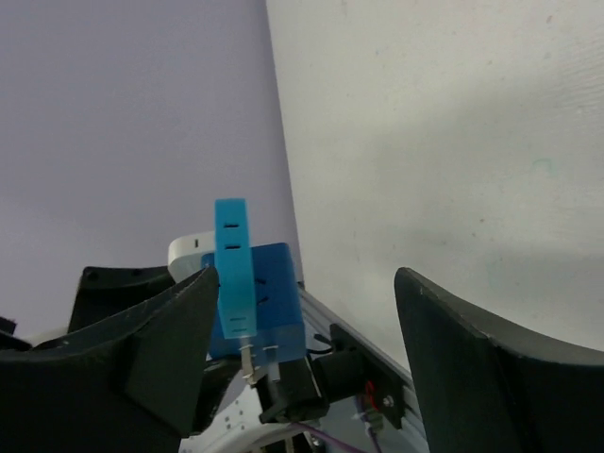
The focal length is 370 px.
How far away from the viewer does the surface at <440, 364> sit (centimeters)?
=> 9.9 centimeters.
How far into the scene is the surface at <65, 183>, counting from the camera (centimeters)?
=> 62.9 centimeters.
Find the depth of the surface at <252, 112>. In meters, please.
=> 0.720 meters.
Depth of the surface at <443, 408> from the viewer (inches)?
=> 3.8 inches.
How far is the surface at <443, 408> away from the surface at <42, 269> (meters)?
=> 0.728 meters.
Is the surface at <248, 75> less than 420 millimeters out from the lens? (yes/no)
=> No.
